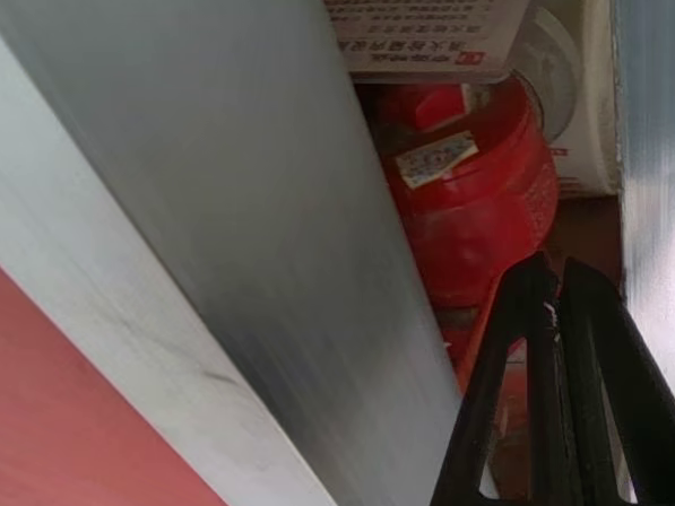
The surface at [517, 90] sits 34.4 centimetres from the camera.
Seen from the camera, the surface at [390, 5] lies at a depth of 29.1 centimetres.
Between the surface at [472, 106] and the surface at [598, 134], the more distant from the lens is the surface at [598, 134].
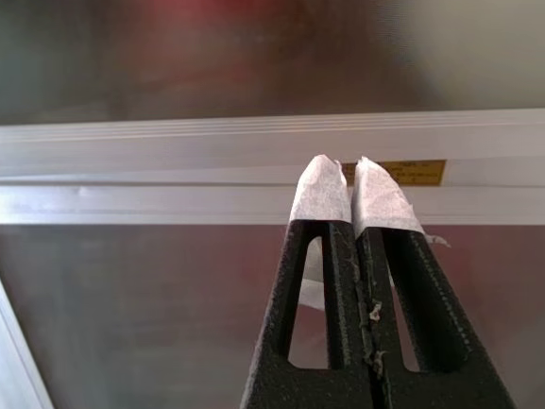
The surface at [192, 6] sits 34.1 centimetres from the camera.
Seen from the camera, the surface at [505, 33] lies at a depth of 35.1 centimetres.
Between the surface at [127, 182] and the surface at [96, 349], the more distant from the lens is the surface at [96, 349].
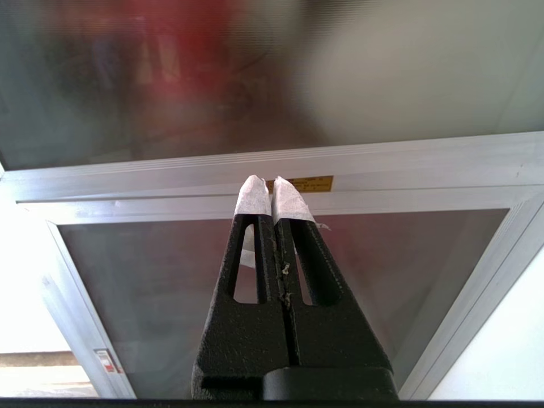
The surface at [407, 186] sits 40.9 centimetres from the camera.
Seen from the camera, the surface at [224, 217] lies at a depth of 41.0 centimetres.
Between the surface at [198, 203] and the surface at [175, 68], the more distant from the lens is the surface at [198, 203].
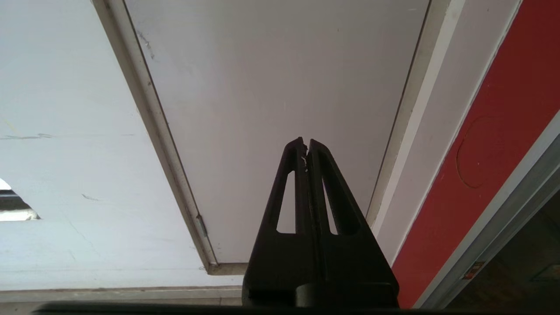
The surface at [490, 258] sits 58.8 centimetres from the camera.
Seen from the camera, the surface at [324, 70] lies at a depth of 54.4 centimetres.
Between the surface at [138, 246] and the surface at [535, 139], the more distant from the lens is the surface at [138, 246].
